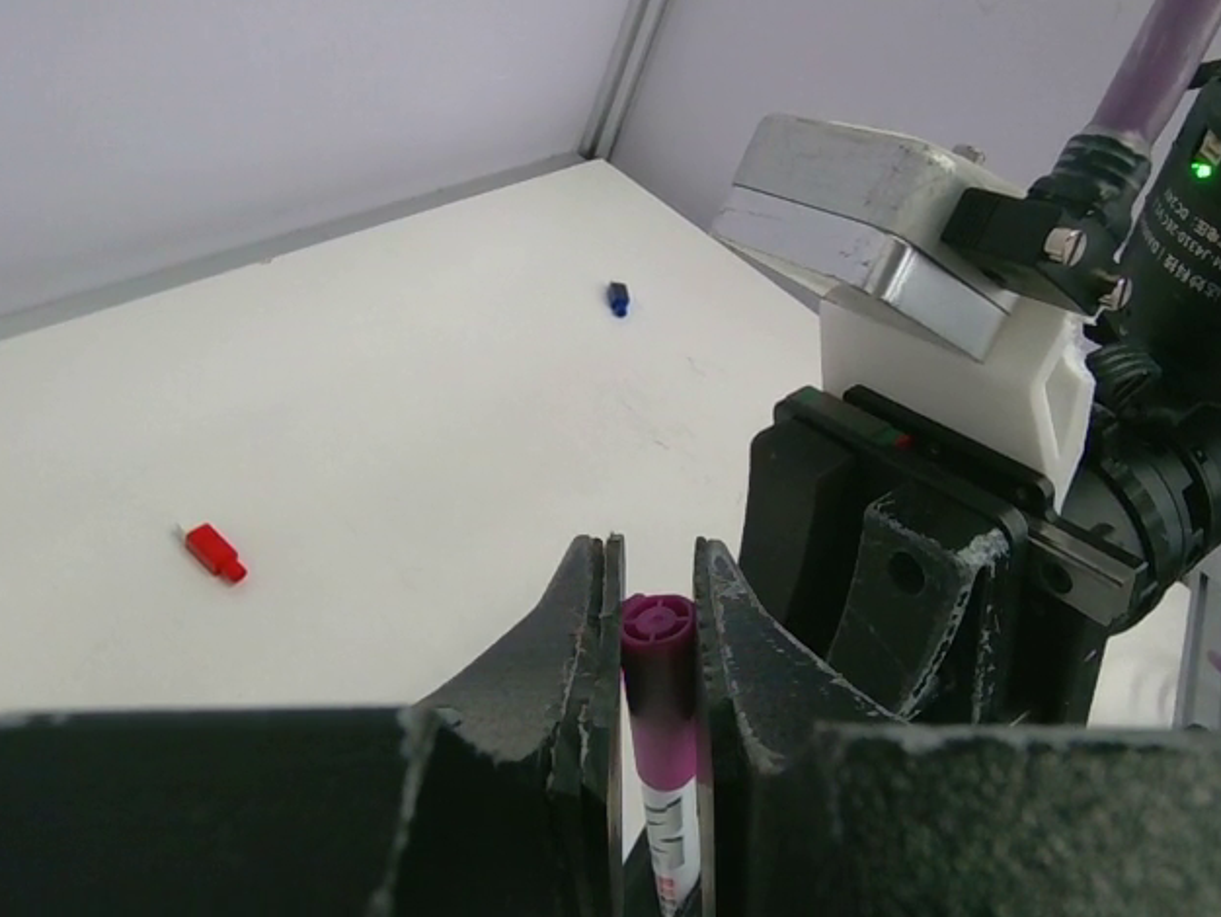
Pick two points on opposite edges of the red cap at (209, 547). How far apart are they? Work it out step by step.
Real size ~ 3.6 cm
Edges: (191, 529), (242, 580)
Apparent size = sqrt((242 - 191)**2 + (580 - 529)**2) = 72 px
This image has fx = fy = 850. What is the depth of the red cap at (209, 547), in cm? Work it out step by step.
Distance = focal length * real size / apparent size = 850 * 3.6 / 72 = 42.5 cm
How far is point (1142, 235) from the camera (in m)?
0.17
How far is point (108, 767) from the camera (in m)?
0.03
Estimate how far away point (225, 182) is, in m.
0.56
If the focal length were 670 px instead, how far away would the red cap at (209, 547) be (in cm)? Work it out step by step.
Distance = focal length * real size / apparent size = 670 * 3.6 / 72 = 33.5 cm
